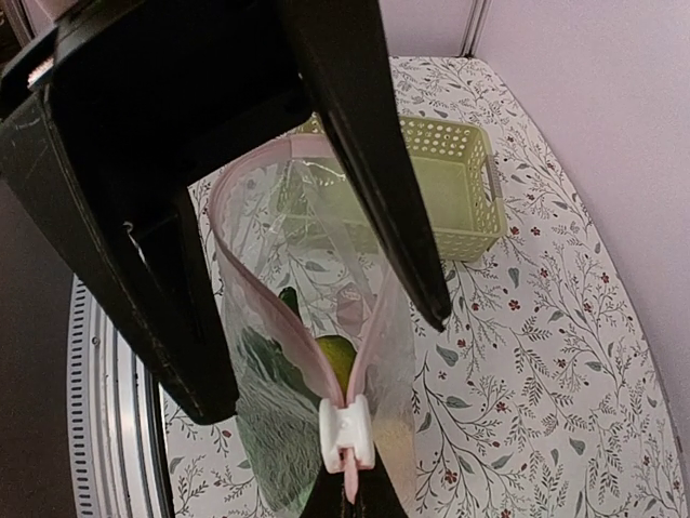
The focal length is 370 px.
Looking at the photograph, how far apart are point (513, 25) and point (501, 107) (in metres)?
0.203

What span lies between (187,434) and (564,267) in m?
0.573

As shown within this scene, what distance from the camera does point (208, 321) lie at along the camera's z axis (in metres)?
0.086

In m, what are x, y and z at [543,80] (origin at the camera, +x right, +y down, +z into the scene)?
(0.399, -0.359, 0.609)

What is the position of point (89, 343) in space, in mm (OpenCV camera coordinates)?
(-349, 115, 411)

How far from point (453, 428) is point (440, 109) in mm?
565

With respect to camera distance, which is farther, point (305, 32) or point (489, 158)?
point (489, 158)

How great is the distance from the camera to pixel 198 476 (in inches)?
13.74

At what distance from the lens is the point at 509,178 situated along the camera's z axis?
58.6 cm

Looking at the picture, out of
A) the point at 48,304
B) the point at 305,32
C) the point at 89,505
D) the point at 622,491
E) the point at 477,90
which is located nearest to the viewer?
the point at 305,32

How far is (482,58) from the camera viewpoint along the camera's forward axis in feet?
2.587

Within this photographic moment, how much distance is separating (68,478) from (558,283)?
736mm

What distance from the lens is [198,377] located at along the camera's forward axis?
0.070m

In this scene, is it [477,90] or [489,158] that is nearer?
[489,158]

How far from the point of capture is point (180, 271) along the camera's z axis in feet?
0.297

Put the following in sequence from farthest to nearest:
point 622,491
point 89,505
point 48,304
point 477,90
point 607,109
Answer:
point 477,90 → point 607,109 → point 48,304 → point 622,491 → point 89,505

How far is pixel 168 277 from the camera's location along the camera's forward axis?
0.091m

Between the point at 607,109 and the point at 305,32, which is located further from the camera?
the point at 607,109

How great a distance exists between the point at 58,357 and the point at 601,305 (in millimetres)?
805

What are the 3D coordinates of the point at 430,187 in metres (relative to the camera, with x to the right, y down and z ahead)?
(0.134, -0.111, 0.558)

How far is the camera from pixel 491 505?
13.52 inches

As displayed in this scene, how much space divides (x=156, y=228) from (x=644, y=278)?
656mm

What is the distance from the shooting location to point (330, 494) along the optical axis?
0.064 metres
